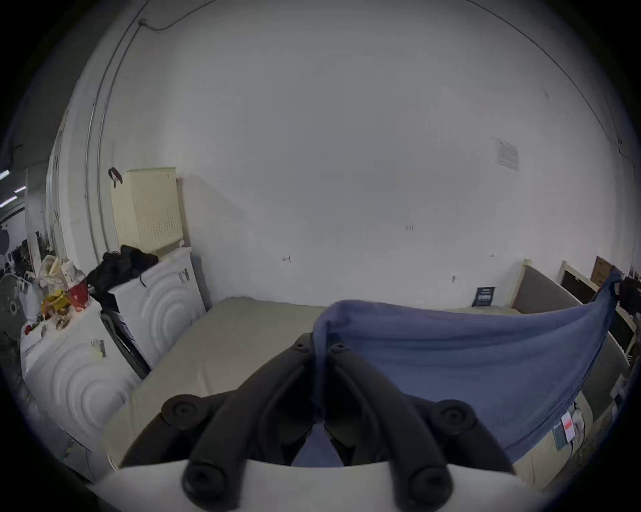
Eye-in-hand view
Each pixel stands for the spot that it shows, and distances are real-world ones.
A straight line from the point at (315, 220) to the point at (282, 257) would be 27.7 cm long.
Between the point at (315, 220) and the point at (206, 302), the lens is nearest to the point at (315, 220).
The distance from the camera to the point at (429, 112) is 65.8 cm.
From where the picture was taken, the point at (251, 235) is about 100.9 cm away.
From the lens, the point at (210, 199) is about 96.7 cm away.
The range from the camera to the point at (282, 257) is 102.9 cm.
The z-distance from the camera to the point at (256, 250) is 103.5 cm.
